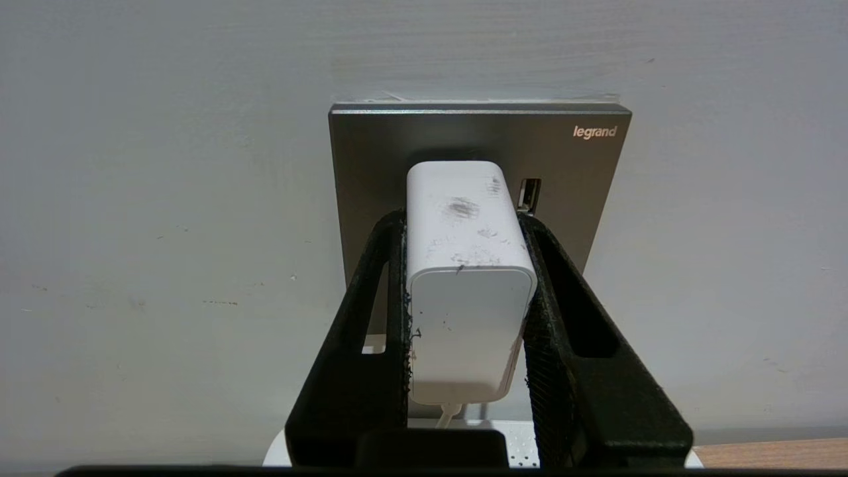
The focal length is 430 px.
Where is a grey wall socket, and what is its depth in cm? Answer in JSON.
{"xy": [582, 171], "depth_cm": 12.9}
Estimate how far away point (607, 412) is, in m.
0.07
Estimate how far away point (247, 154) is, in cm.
12.8
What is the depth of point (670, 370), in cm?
19.1
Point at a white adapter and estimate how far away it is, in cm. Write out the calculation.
Pixel: (467, 291)
Edges: (409, 292), (534, 292)
Apparent span = 534 - 409 = 125 px
Physical span ≈ 2.9 cm
Depth = focal length · physical span / apparent span = 430 · 2.9 / 125 = 10.0 cm
